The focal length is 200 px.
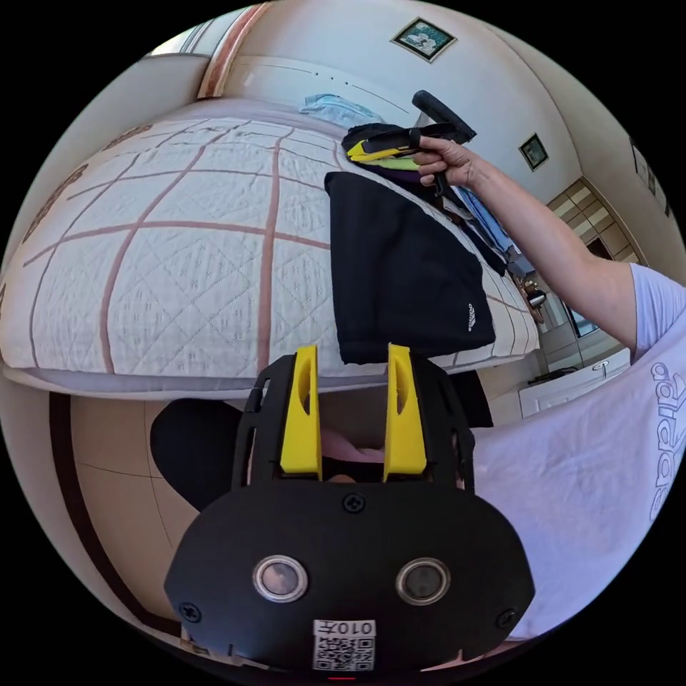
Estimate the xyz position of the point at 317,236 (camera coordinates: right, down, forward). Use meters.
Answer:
(-0.047, -0.200, 0.318)

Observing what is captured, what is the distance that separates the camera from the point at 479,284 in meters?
0.437

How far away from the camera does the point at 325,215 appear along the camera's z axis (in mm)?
352

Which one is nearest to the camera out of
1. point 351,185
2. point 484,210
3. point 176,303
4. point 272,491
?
point 272,491

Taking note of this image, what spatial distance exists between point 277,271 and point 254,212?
5.54 inches

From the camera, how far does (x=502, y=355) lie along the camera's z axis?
64.5 centimetres

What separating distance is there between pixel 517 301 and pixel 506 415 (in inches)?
66.28

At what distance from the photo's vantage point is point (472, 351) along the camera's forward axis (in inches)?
20.26

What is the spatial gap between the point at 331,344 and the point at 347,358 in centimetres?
3.2

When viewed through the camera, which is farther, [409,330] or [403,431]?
[409,330]

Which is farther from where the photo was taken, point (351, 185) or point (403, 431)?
point (351, 185)

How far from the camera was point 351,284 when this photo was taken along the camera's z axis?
272 millimetres

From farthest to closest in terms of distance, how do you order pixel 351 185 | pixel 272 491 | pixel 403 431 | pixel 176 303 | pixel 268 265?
1. pixel 351 185
2. pixel 268 265
3. pixel 176 303
4. pixel 403 431
5. pixel 272 491

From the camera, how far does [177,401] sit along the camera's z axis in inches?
9.90

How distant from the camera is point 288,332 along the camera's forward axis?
0.256m

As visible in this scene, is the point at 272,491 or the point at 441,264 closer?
the point at 272,491

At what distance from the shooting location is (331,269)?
0.292 meters

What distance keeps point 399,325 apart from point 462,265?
28.2 cm

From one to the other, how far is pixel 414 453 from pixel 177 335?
0.267m

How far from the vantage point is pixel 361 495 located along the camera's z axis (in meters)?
0.048

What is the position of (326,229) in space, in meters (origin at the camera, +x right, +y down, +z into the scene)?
(-0.033, -0.224, 0.335)

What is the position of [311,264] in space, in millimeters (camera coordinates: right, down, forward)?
(-51, -130, 289)

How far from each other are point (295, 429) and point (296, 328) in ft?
0.664
